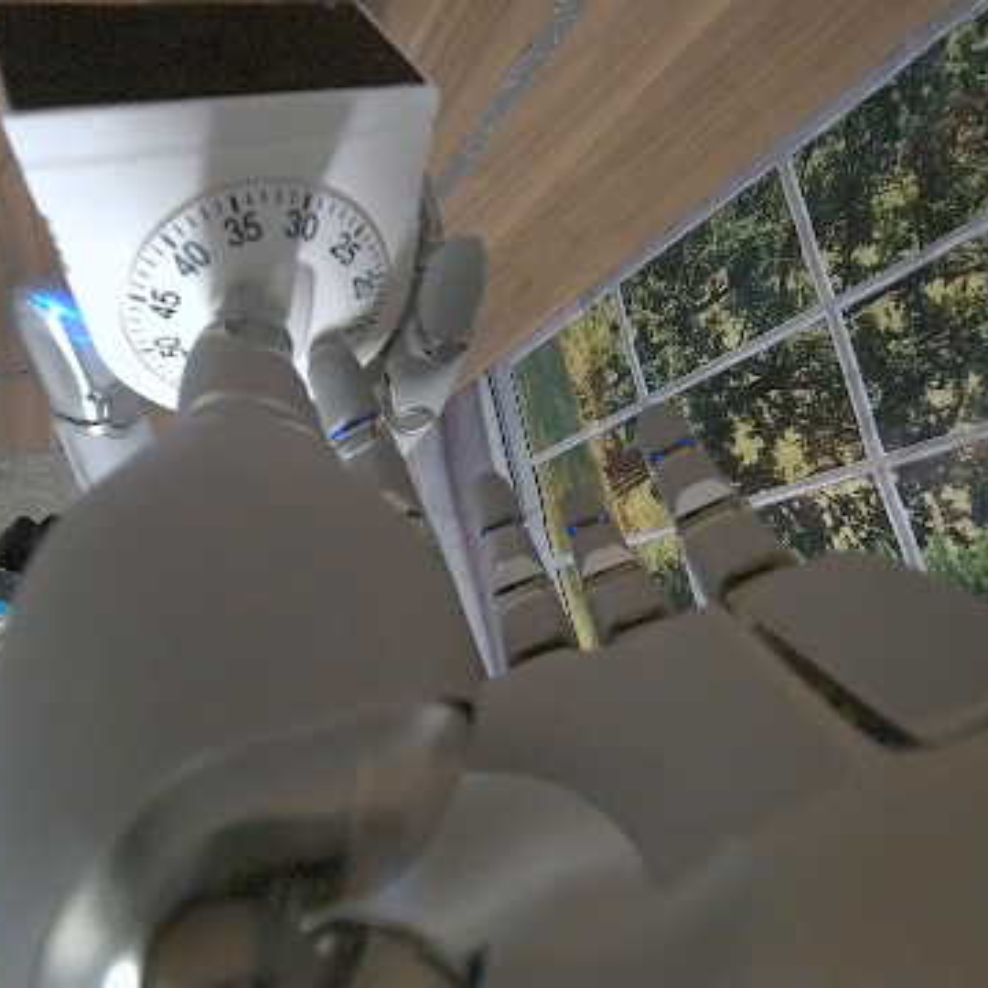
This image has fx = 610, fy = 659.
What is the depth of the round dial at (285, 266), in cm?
14.1
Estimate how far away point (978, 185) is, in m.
0.441
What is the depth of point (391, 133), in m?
0.135
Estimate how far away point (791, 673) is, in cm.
6.4
